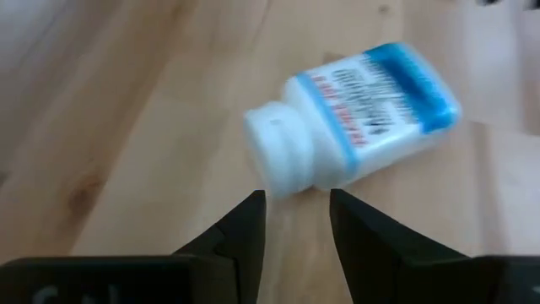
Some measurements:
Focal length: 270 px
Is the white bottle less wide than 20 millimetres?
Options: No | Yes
No
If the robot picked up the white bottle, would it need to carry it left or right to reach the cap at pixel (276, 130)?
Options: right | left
left
